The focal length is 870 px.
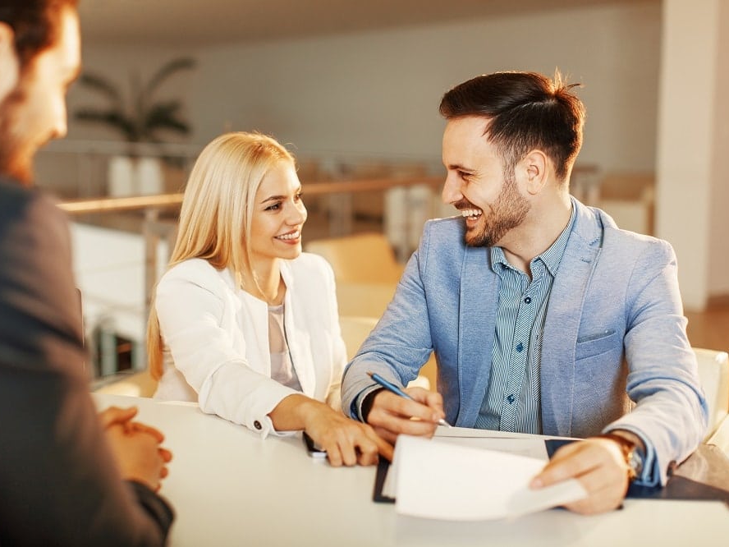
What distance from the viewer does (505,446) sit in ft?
4.54

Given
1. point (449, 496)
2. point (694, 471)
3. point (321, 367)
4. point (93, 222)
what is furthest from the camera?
point (93, 222)

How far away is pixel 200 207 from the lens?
2.09 m

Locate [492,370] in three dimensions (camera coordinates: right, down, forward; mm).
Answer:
(271, 205, 1852)

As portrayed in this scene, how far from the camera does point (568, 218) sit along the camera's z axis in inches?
74.4

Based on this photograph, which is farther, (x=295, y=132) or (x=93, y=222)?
(x=295, y=132)

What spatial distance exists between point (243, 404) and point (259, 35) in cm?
1266

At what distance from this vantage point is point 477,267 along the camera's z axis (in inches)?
74.6

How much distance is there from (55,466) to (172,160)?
505 inches

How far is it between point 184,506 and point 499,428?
831mm

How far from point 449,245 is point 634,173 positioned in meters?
8.36

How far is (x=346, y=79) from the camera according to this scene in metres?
13.4

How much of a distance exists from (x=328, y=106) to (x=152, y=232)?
10.5m

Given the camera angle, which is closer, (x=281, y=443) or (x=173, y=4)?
(x=281, y=443)

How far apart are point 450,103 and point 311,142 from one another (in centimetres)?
1242

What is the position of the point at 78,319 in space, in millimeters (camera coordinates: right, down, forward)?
(-259, 42, 780)

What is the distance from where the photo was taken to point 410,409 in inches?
56.5

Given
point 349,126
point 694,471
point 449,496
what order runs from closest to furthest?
point 449,496 < point 694,471 < point 349,126

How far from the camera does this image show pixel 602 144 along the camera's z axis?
33.3 ft

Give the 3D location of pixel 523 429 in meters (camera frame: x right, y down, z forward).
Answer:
(0.33, 0.33, 1.83)

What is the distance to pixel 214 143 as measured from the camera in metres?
2.13

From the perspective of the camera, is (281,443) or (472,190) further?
(472,190)

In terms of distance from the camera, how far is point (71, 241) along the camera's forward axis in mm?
733
